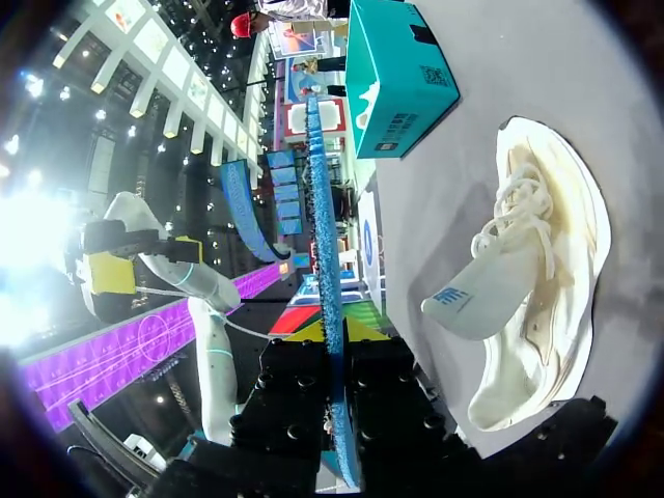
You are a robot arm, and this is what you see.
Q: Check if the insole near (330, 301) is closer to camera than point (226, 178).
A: Yes.
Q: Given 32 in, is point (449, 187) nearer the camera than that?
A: Yes.
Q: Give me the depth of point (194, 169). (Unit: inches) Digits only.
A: 218.8
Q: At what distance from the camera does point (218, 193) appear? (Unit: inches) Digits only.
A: 271.2
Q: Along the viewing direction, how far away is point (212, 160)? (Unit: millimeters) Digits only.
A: 6349
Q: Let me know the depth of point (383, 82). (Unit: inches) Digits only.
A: 10.1
